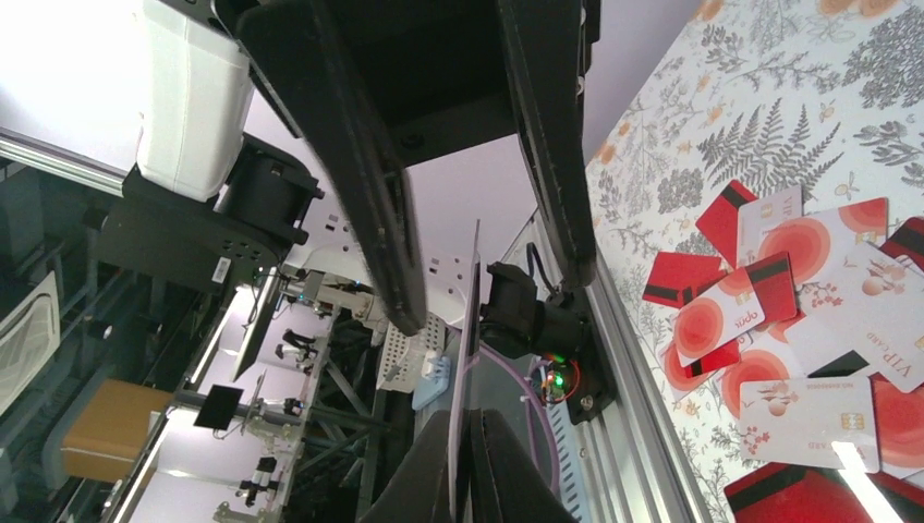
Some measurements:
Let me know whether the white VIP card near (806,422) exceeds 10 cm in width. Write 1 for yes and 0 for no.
0
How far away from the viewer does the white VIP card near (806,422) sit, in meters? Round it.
0.30 m
